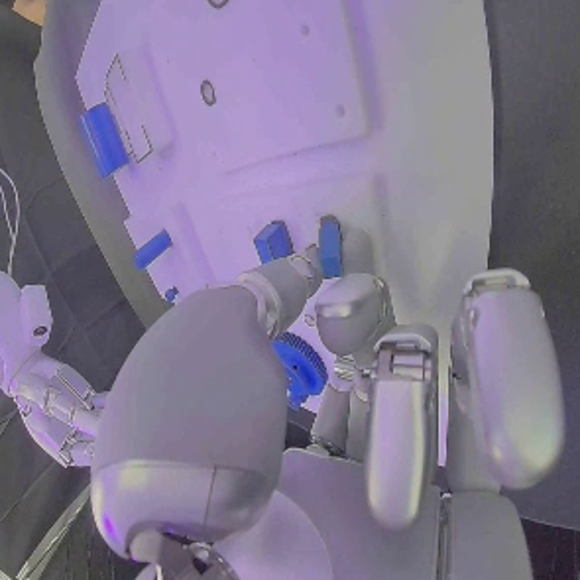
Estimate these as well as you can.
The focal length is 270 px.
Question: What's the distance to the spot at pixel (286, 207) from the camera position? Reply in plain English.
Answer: Roughly 152 mm.

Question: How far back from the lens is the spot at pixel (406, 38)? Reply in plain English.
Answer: Looks like 79 mm.

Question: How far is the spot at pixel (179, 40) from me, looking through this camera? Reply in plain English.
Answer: Approximately 135 mm.

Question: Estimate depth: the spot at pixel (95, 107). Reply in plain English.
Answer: Roughly 211 mm from the viewpoint.

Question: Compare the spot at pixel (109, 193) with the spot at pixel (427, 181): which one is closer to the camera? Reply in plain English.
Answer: Going with the spot at pixel (427, 181).

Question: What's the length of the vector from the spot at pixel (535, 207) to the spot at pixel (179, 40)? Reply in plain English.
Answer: 207 mm

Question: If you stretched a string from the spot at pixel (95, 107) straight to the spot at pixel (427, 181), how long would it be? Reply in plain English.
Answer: 304 mm or so.

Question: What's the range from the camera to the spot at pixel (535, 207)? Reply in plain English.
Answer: It's roughly 84 mm from the lens.

